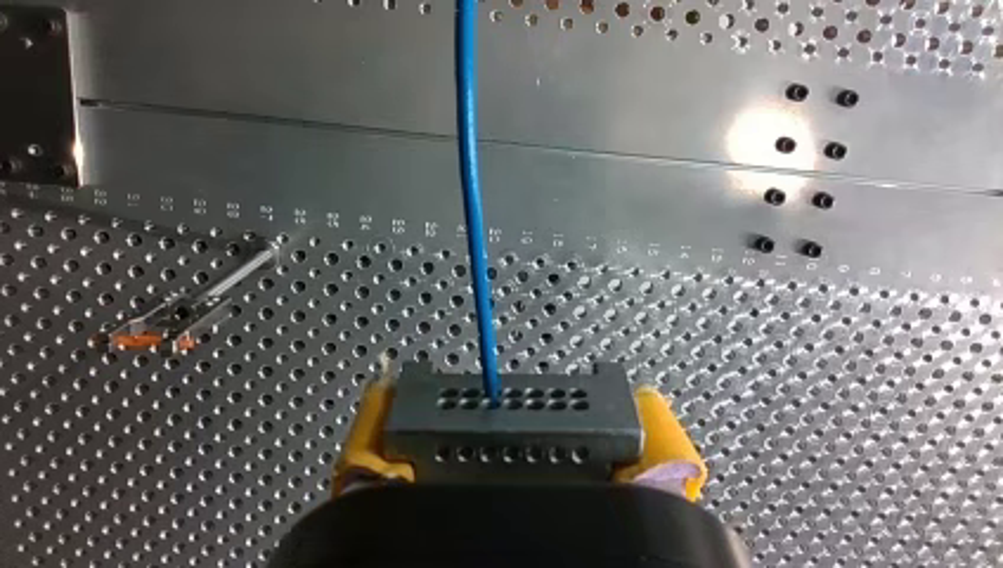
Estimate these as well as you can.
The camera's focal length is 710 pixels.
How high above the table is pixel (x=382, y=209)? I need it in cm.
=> 0.0
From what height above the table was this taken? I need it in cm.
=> 43.4
